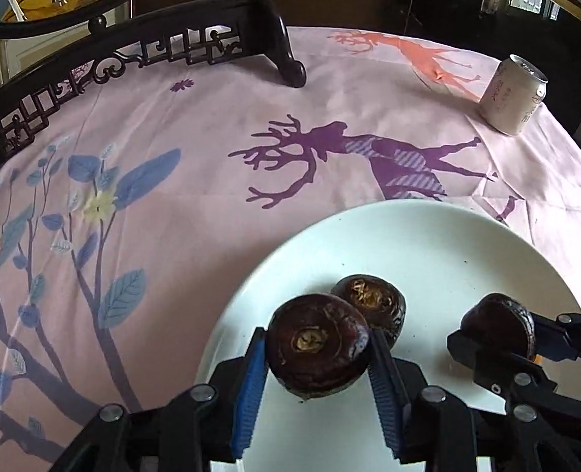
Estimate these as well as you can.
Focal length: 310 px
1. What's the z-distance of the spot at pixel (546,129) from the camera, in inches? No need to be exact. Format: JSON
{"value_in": 12}
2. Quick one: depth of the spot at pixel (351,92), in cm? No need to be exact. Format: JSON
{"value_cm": 30}
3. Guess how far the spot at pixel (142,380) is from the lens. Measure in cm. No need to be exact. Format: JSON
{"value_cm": 15}
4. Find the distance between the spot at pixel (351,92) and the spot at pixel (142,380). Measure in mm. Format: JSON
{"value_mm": 314}
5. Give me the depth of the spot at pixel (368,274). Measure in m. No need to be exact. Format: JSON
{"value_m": 0.16}
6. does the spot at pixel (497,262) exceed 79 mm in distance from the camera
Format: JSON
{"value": true}
